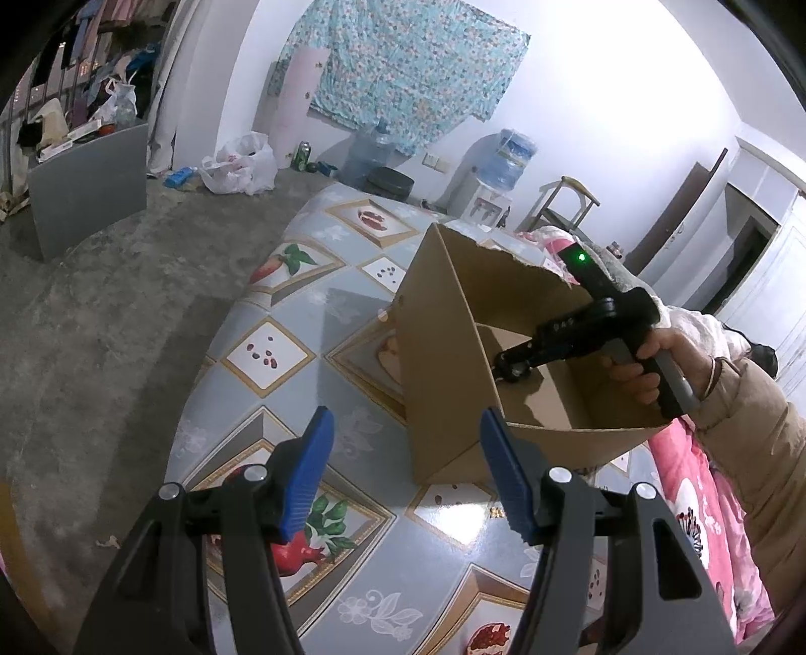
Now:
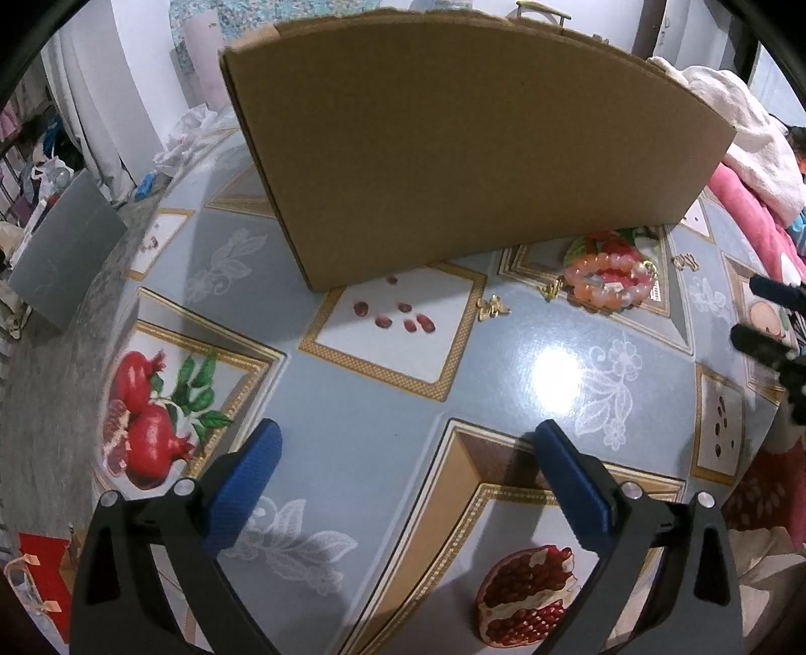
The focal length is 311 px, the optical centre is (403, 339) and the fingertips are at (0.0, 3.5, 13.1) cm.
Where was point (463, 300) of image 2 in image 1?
[485, 505]
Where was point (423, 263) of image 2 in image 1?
[471, 482]
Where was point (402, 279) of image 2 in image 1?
[459, 487]
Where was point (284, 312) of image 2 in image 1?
[396, 489]
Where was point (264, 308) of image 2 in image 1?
[383, 482]
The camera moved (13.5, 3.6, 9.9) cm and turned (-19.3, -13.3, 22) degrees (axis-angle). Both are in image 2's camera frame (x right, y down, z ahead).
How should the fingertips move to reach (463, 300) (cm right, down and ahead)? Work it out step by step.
Match in image 1: (485, 505)
Lens distortion: too large to triangulate
Depth ≈ 14.2 cm
Right of the camera = (x − centre x) × depth / focal length = (463 − 403) × 14.2 / 311 = 2.7 cm
Down from the camera = (y − centre y) × depth / focal length = (300 − 339) × 14.2 / 311 = -1.8 cm
Offset = (right, down, depth) − fingertips = (2.7, -1.8, 14.2) − (0.0, 3.5, 13.1) = (2.7, -5.3, 1.1) cm
Would closing now pinch that exact spot? no
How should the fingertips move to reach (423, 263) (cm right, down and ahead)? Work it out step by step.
Match in image 1: (471, 482)
Lens distortion: too large to triangulate
Depth ≈ 14.7 cm
Right of the camera = (x − centre x) × depth / focal length = (423 − 403) × 14.7 / 311 = 0.9 cm
Down from the camera = (y − centre y) × depth / focal length = (263 − 339) × 14.7 / 311 = -3.6 cm
Offset = (right, down, depth) − fingertips = (0.9, -3.6, 14.7) − (0.0, 3.5, 13.1) = (0.9, -7.1, 1.6) cm
Would closing now pinch that exact spot? no
